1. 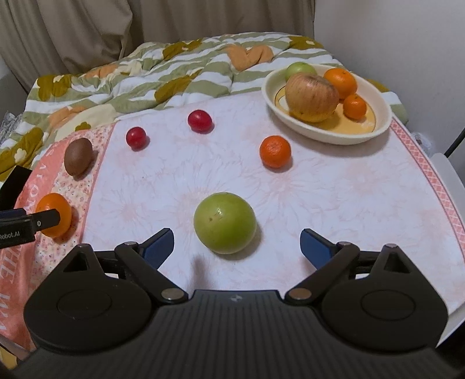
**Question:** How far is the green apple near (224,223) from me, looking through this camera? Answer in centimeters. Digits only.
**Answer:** 16.2

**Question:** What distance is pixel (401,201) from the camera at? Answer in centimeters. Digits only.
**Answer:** 20.1

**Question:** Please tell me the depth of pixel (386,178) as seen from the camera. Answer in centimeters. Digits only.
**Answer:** 22.2

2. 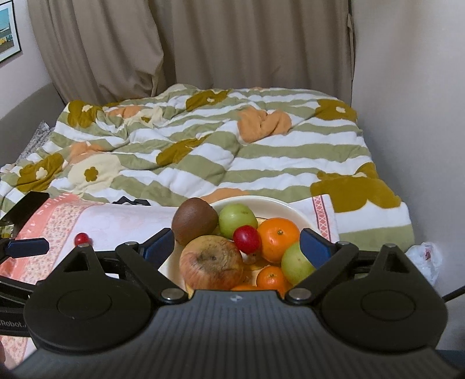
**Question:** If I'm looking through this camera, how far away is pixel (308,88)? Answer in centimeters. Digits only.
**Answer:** 126.2

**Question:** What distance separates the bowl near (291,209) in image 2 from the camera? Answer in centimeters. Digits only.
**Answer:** 28.9

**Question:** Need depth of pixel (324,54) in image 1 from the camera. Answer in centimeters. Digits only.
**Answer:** 79.6

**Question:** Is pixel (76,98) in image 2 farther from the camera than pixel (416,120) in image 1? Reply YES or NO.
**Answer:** YES

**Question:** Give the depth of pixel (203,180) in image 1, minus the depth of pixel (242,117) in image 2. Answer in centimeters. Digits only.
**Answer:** -57.8

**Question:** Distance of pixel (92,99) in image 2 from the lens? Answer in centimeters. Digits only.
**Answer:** 130.5

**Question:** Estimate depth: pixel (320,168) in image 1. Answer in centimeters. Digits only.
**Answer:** 24.2

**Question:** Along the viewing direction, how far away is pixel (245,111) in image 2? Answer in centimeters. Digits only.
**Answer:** 87.4

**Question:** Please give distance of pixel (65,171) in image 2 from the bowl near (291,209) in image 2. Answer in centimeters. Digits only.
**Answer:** 99.3

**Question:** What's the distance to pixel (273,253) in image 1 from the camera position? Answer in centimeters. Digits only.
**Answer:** 19.0

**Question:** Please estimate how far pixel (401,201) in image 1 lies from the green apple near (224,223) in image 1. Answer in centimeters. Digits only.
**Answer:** 20.9

